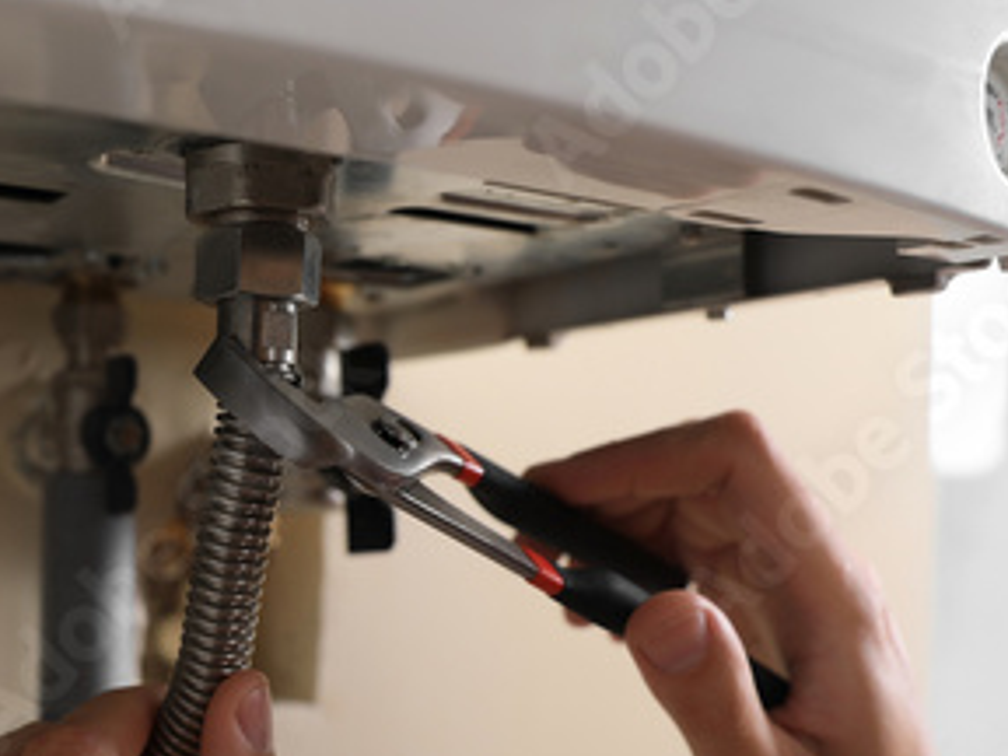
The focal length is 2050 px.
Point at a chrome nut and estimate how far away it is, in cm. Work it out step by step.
Pixel: (257, 264)
Edges: (197, 264), (320, 264)
Span in the image = 320 - 197 = 123 px
True span ≈ 3.1 cm
Depth = focal length * true span / span in the image = 2050 * 3.1 / 123 = 51.7 cm
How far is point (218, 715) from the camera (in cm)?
52.7
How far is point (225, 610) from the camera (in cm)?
54.1
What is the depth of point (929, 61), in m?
0.51
